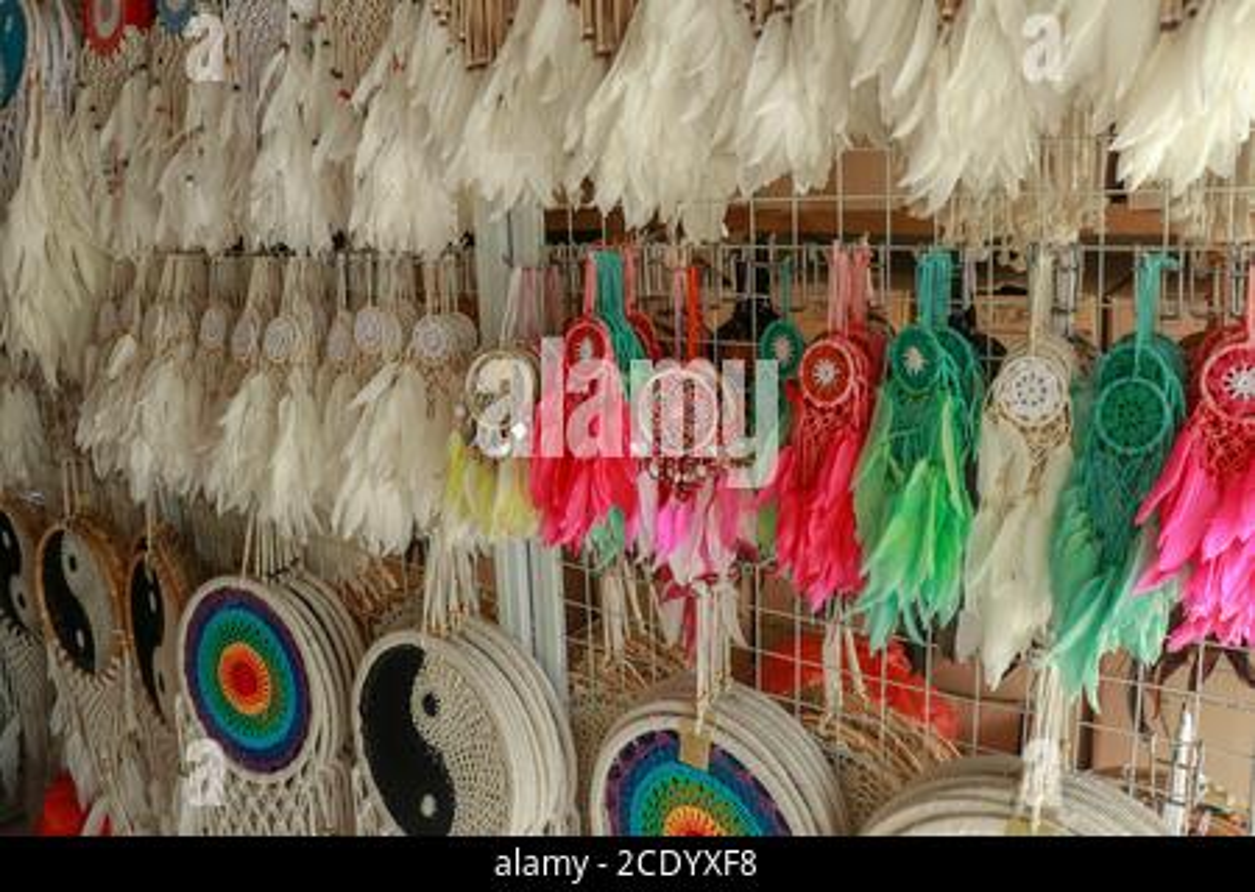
the hanging ornament at column 1114, row 500 camera range	1.33 meters
the circular hoop at column 246, row 675 distance from viewpoint	2.07 meters
excess range of the spot at column 511, row 227 relative to the white feather dreamcatcher at column 1022, row 491	0.36 meters
depth reading for the pink yarn dreamcatcher at column 829, row 441	1.47 meters
the spot at column 709, row 731 distance to camera	1.64 meters
measured depth of the spot at column 1100, row 614	1.33 meters
the spot at column 511, row 227 to the pink yarn dreamcatcher at column 829, row 441 dist	0.44 meters
estimated depth of the spot at column 991, row 274	1.46 meters
